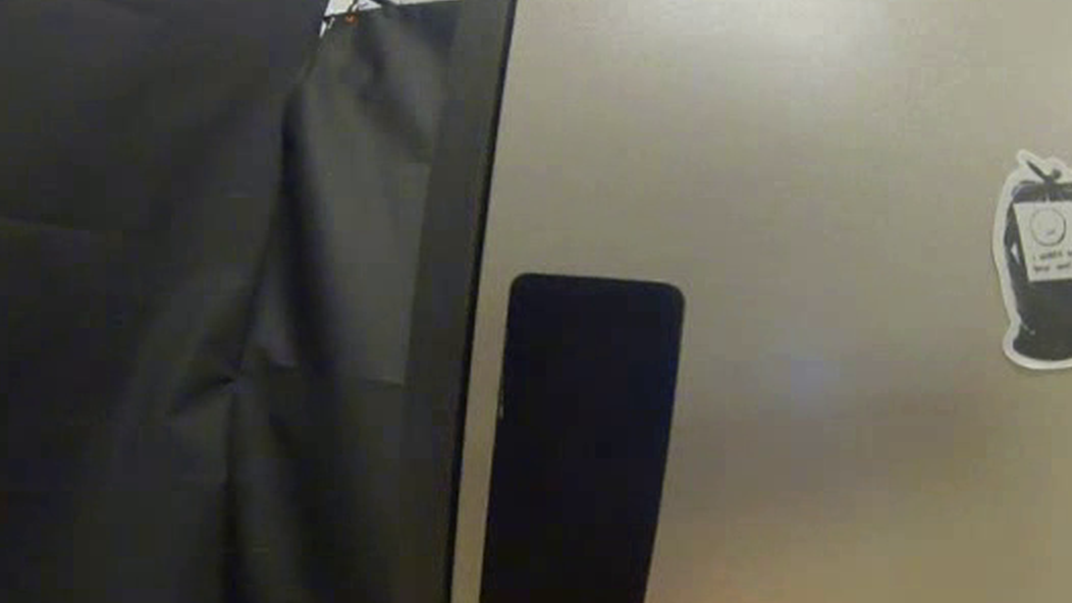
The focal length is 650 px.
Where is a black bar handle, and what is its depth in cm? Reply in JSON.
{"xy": [581, 502], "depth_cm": 11.8}
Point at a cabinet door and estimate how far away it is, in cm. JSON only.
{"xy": [859, 459], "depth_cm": 13.7}
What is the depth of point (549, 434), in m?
0.119
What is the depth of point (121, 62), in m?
0.691
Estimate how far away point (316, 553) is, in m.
0.824
